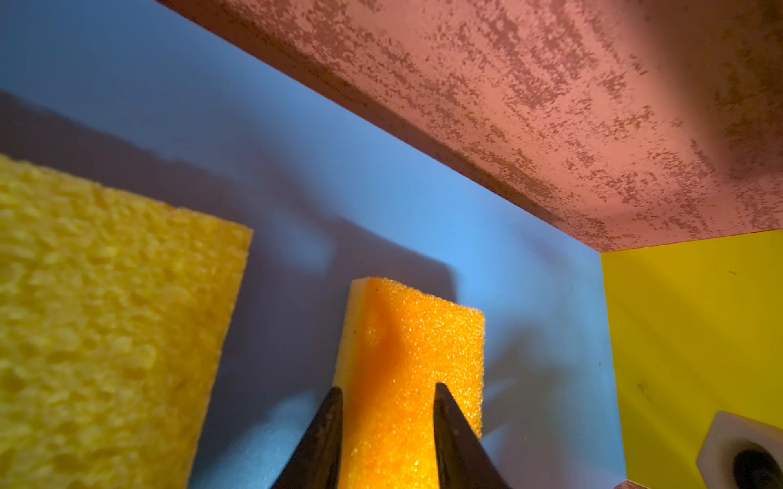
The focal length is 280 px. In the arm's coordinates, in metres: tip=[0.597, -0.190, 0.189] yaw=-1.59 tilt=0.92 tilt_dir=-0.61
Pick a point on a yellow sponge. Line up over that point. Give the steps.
Yellow sponge: pixel (107, 316)
Where the gripper would land: (379, 394)
Error right in the image ≈ -0.077 m
Error up in the image ≈ 0.026 m
Image right, in the arm's axes = (cos(yaw), sin(yaw)) = (cos(-1.59), sin(-1.59)) = (-0.019, -1.000)
Image up, in the arm's axes = (-sin(yaw), cos(yaw)) = (1.000, -0.019)
Move = error right × image right + error up × image up = -0.077 × (-0.019, -1.000) + 0.026 × (1.000, -0.019) = (0.027, 0.077) m
Goal = tip + move = (0.597, -0.190) + (0.027, 0.077) = (0.624, -0.113) m
Length of the move = √(0.027² + 0.077²) = 0.082 m
Lined up to begin with (within 0.02 m)? 0.082 ≥ 0.02, so no
